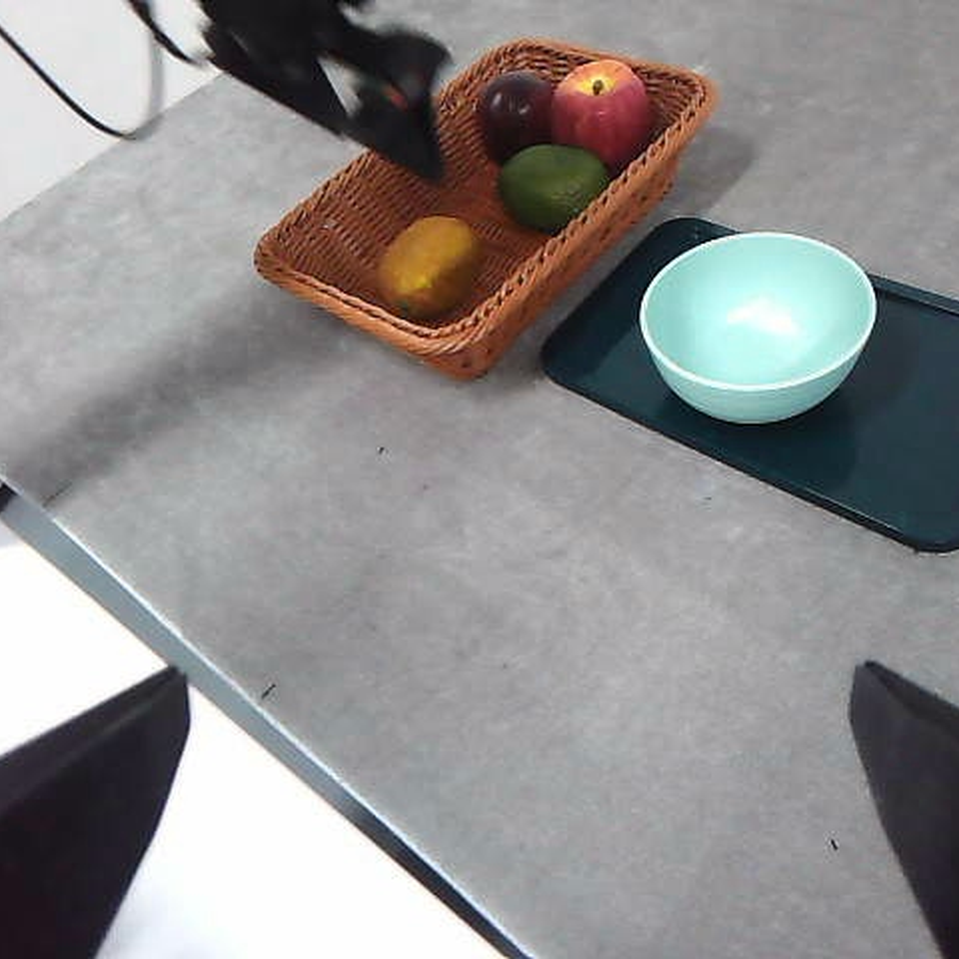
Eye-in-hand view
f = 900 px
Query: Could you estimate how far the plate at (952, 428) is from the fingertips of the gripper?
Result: 0.419 m
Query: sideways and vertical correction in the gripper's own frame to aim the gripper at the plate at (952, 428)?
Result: 0.226 m right; 0.075 m down
